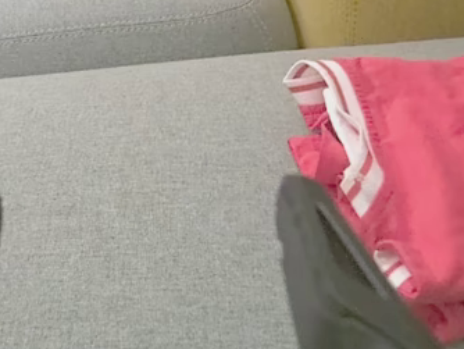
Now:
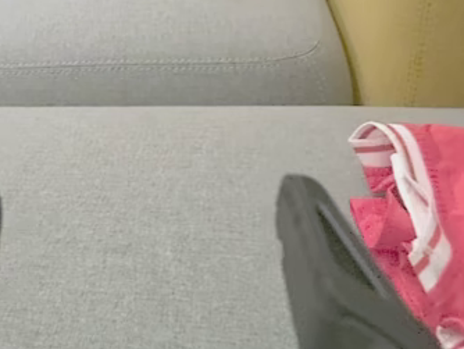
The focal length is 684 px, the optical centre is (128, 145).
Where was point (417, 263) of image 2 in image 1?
[349, 190]
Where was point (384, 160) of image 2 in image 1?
[317, 97]
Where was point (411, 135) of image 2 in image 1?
[343, 70]
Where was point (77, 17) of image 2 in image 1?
out of view
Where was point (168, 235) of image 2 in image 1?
[112, 192]
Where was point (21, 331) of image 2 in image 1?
out of view
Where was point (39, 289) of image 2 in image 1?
out of view
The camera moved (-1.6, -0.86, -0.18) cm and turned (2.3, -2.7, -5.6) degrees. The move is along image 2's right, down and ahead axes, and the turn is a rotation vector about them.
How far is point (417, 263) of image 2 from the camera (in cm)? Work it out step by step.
Same point in image 1: (349, 190)
Lens distortion: small
With the camera's turn undone = (349, 190) rotated by (-2.3, 2.7, 5.6) degrees = (379, 242)
Shift in x = 379 - 417 = -38 px
Pixels from centre = 379 - 128 = 251 px
Depth = (focal length × move right - pixels from centre × move ahead) / shift = (684 × (-1.6) - 251 × (-0.18)) / (-38) = (-1094.4 - (-45.18)) / (-38) = -1049.22 / (-38) = 27.6 cm
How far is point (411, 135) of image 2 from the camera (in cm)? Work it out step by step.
Same point in image 1: (343, 70)
Lens distortion: small
With the camera's turn undone = (343, 70) rotated by (-2.3, 2.7, 5.6) degrees = (383, 120)
Shift in x = 383 - 411 = -28 px
Pixels from centre = 383 - 128 = 255 px
Depth = (focal length × move right - pixels from centre × move ahead) / shift = (684 × (-1.6) - 255 × (-0.18)) / (-28) = (-1094.4 - (-45.9)) / (-28) = -1048.5 / (-28) = 37.4 cm
